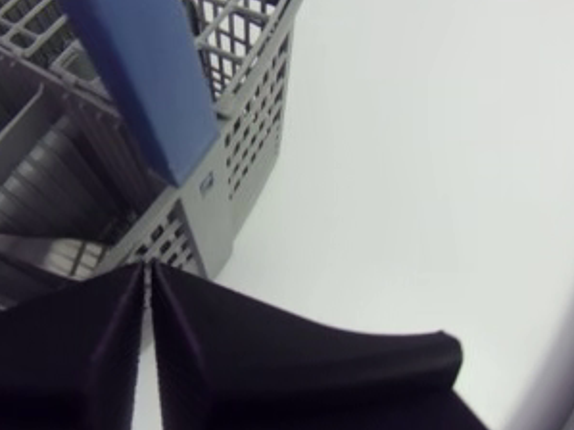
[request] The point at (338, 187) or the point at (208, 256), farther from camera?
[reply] The point at (338, 187)
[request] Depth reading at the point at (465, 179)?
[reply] Approx. 9.7in
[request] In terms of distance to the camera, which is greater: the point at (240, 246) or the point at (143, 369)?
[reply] The point at (240, 246)
